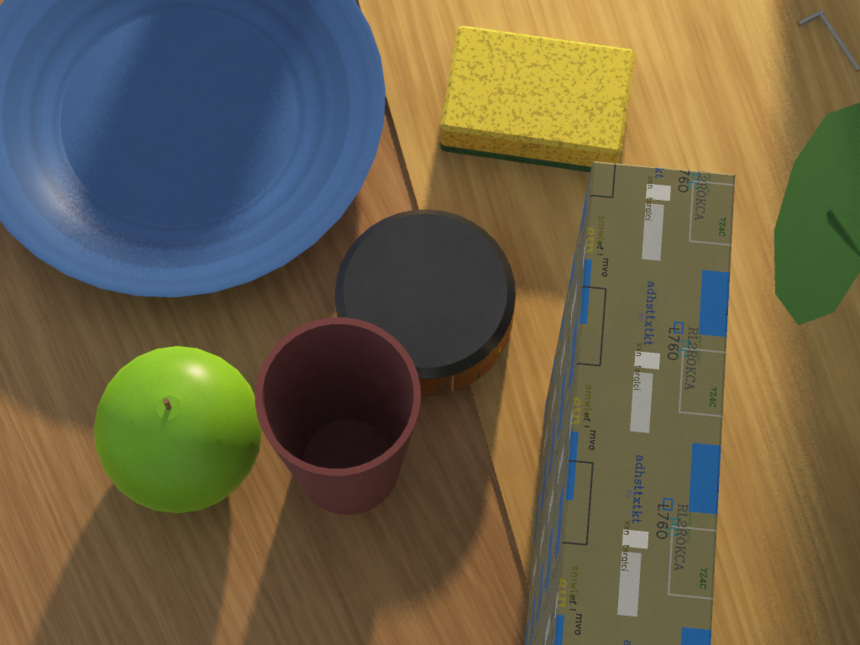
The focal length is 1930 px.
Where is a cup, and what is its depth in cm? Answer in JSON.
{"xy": [339, 411], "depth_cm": 90.7}
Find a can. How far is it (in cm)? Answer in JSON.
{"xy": [432, 293], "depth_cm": 90.2}
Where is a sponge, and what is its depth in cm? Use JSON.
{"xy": [536, 99], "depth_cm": 94.3}
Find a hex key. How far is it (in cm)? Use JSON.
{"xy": [833, 34], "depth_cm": 98.3}
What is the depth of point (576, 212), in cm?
95.4
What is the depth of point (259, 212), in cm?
94.8
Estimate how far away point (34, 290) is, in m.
0.943
